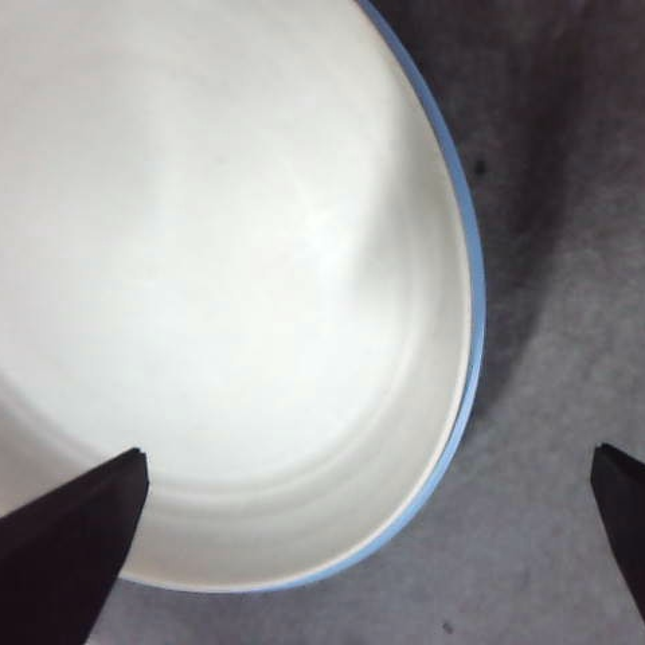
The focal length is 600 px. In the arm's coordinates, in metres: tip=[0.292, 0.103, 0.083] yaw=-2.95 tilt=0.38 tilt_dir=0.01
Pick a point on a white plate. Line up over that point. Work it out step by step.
White plate: pixel (207, 255)
Spot straight below the gripper: (432, 387)
Error right in the picture ~ -0.077 m
Error up in the picture ~ 0.027 m
Picture right, in the arm's axes = (cos(yaw), sin(yaw)) = (cos(-2.95), sin(-2.95)) = (-0.982, -0.190)
Picture up, in the arm's axes = (-sin(yaw), cos(yaw)) = (0.190, -0.982)
Move = error right * picture right + error up * picture up = -0.077 * (-0.982, -0.190) + 0.027 * (0.190, -0.982) = (0.081, -0.012) m
Goal = tip + move = (0.292, 0.103) + (0.081, -0.012) = (0.373, 0.091) m
Distance to move = sqrt(0.081**2 + (-0.012)**2) = 0.082 m
Lined up before moving (within 0.02 m)? 0.082 >= 0.02, so no
